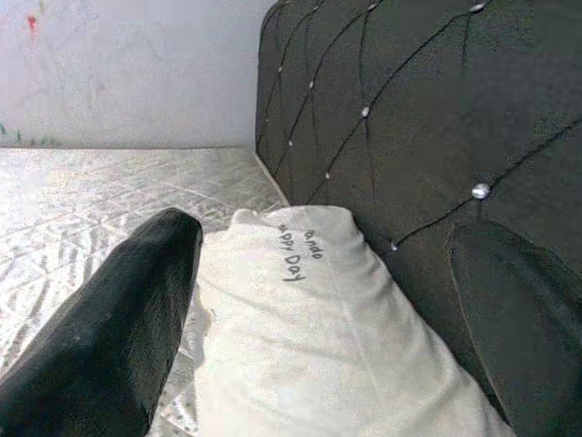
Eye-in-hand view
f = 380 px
Q: Of the spot at <94, 19> and the spot at <525, 185>, which is a longer way from the camera? Format: JSON
A: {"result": "spot at <94, 19>"}
Q: Tell me the distance between the camera and the spot at <261, 417>. In m, please. Format: JSON
A: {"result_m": 0.385}
Q: Which is nearest the camera out of the spot at <296, 9> and the spot at <309, 251>? Format: JSON
A: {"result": "spot at <309, 251>"}
